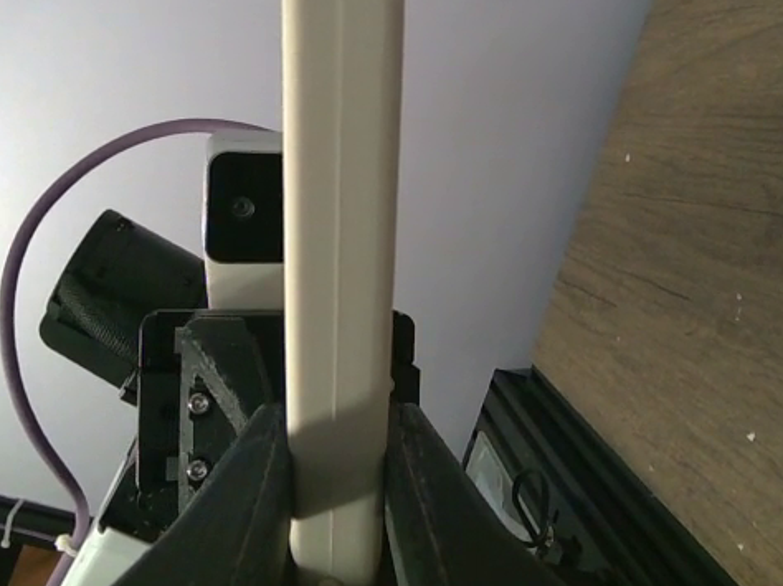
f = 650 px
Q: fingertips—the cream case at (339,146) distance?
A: The fingertips are 49 mm from the cream case at (339,146).
